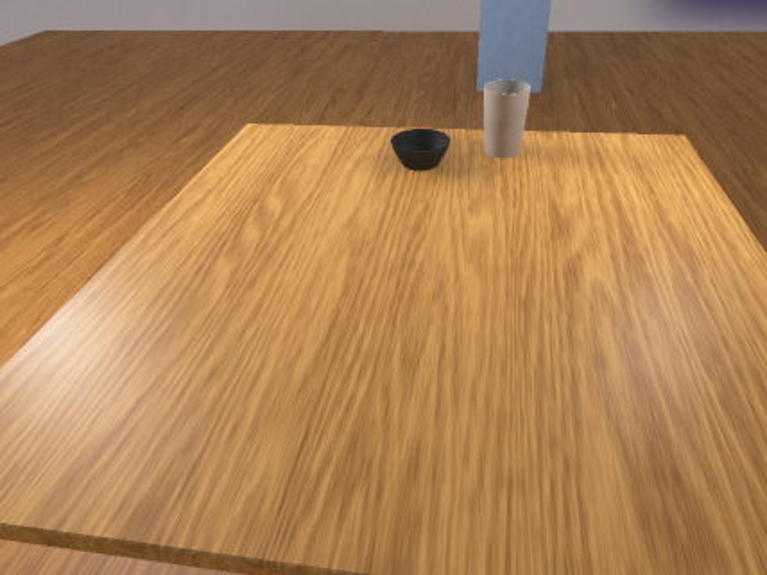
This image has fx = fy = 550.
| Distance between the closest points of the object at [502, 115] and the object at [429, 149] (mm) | 79 |
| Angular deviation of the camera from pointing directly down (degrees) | 53 |
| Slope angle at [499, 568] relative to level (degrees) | 0 |
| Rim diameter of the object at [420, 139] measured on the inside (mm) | 112 |
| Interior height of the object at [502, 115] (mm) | 129 |
